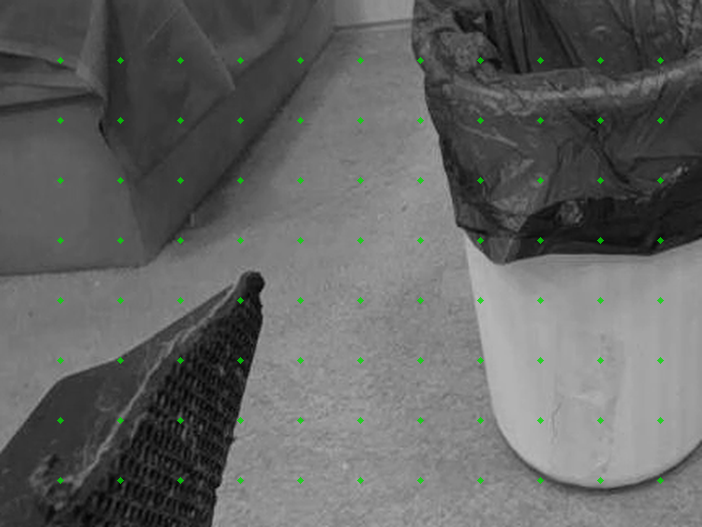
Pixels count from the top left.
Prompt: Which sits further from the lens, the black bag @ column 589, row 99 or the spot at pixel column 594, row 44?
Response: spot at pixel column 594, row 44

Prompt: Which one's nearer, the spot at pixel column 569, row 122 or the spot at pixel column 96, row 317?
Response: spot at pixel column 569, row 122

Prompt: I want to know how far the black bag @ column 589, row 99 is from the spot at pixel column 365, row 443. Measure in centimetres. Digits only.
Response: 32.8

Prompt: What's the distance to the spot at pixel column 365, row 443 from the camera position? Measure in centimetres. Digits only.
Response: 68.8

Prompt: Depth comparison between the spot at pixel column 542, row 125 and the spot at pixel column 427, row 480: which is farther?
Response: spot at pixel column 427, row 480

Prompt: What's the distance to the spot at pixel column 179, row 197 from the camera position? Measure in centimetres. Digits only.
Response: 109.2

